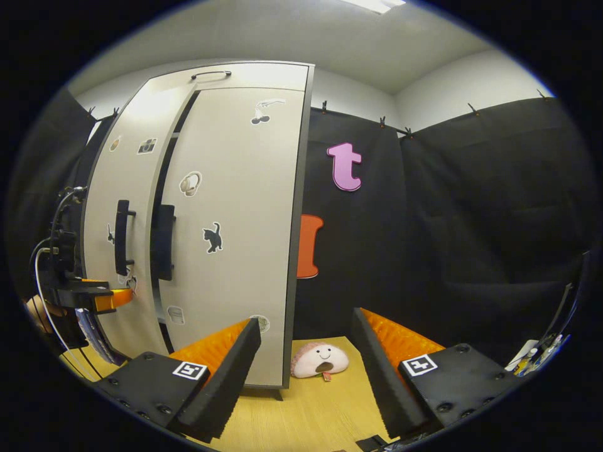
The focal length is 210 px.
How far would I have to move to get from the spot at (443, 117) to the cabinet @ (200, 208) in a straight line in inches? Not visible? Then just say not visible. The distance from the spot at (443, 117) to the cabinet @ (200, 208) is 65.0 inches.
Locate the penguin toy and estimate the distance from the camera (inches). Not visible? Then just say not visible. not visible
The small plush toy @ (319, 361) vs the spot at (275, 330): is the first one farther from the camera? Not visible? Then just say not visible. yes
